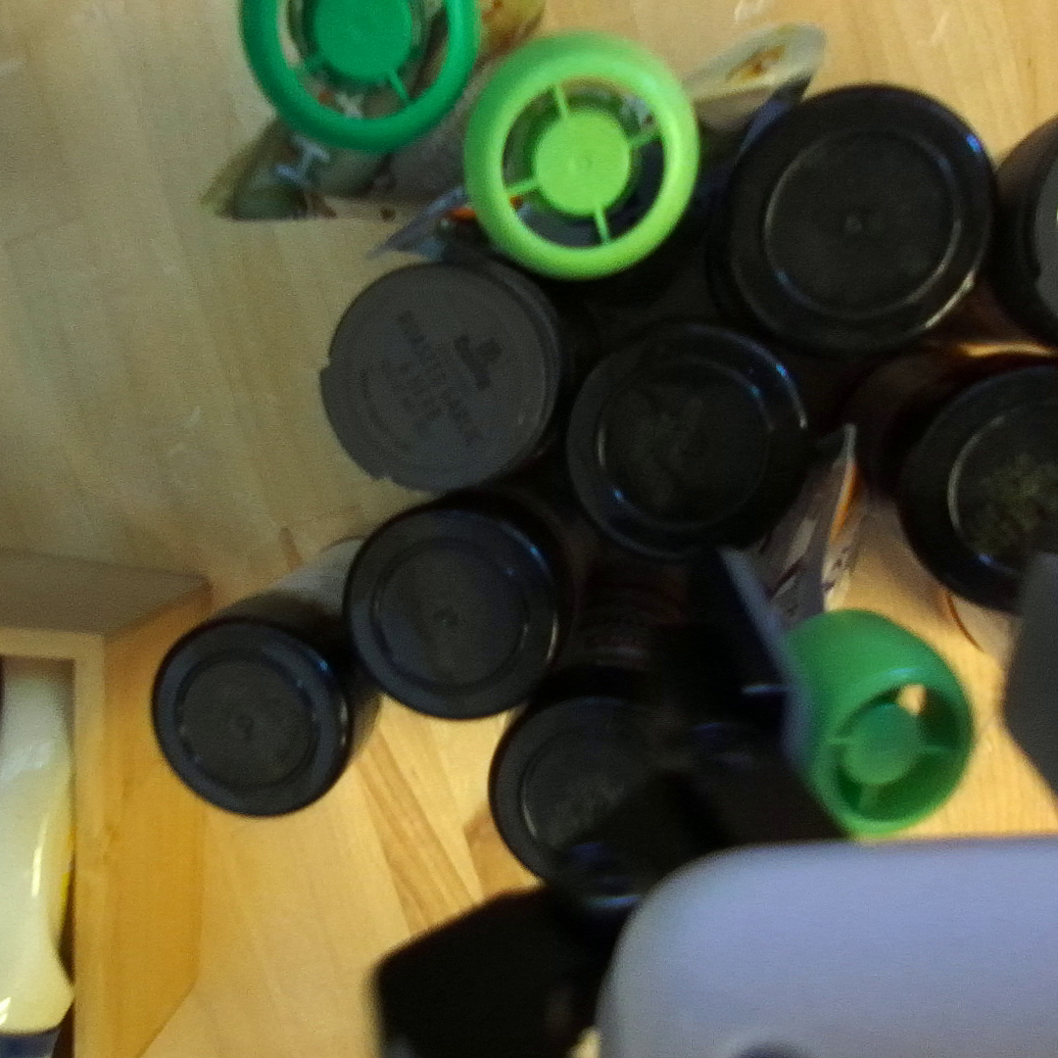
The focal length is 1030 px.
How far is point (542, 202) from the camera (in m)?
0.140
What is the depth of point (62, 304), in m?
0.314
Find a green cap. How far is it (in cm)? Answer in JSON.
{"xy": [888, 729], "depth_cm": 14.7}
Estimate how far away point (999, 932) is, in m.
0.074
